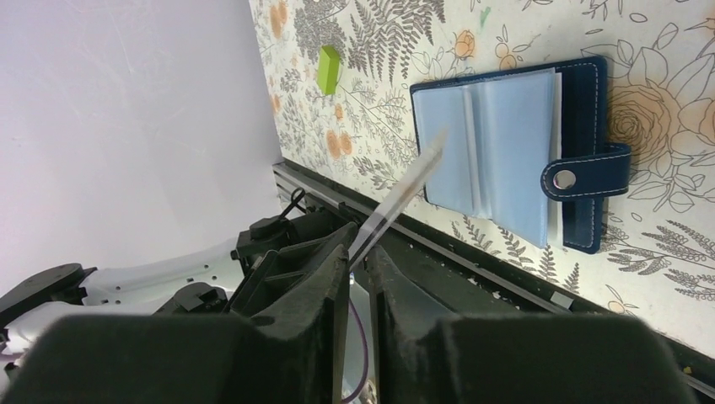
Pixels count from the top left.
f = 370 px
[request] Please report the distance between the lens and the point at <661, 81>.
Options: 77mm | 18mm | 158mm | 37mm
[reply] 158mm
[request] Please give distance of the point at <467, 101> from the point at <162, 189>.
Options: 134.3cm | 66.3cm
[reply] 66.3cm
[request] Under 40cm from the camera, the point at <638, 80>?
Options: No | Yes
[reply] Yes
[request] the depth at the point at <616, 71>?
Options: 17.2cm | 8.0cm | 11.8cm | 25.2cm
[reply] 17.2cm
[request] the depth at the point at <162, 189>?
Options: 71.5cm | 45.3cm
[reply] 71.5cm
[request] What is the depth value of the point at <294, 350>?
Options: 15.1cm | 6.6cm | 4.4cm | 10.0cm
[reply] 4.4cm
